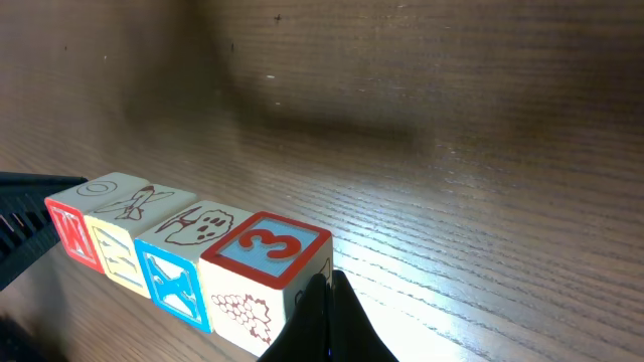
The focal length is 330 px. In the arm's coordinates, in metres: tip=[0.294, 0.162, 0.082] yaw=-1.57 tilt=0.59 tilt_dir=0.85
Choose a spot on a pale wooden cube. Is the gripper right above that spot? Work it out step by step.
Pale wooden cube: pixel (260, 264)
Spot straight below the gripper: (395, 236)
Gap right in the picture ~ -0.014 m
Gap up in the picture ~ 0.011 m, ignoring height (the point only appears below the landing spot because of the viewpoint)
Picture right, in the arm's axes = (cos(yaw), sin(yaw)) = (cos(-1.57), sin(-1.57)) = (0.001, -1.000)
Picture up, in the arm's axes = (-sin(yaw), cos(yaw)) = (1.000, 0.001)
Move = gap right * picture right + gap up * picture up = -0.014 * (0.001, -1.000) + 0.011 * (1.000, 0.001) = (0.011, 0.014) m
New position = tip + move = (0.294, 0.162) + (0.011, 0.014) = (0.305, 0.176) m
Length of the move = sqrt(0.011**2 + 0.014**2) = 0.018 m
Lined up (within 0.02 m)? 0.018 < 0.02, so yes
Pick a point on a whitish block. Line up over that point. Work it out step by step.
Whitish block: pixel (171, 245)
Spot straight below the gripper: (395, 236)
Gap right in the picture ~ -0.046 m
Gap up in the picture ~ 0.013 m, ignoring height (the point only appears below the landing spot because of the viewpoint)
Picture right, in the arm's axes = (cos(yaw), sin(yaw)) = (cos(-1.57), sin(-1.57)) = (0.001, -1.000)
Picture up, in the arm's axes = (-sin(yaw), cos(yaw)) = (1.000, 0.001)
Move = gap right * picture right + gap up * picture up = -0.046 * (0.001, -1.000) + 0.013 * (1.000, 0.001) = (0.013, 0.046) m
New position = tip + move = (0.294, 0.162) + (0.013, 0.046) = (0.307, 0.208) m
Length of the move = sqrt(0.013**2 + 0.046**2) = 0.048 m
Lined up before the move (within 0.02 m)? 0.048 >= 0.02, so no
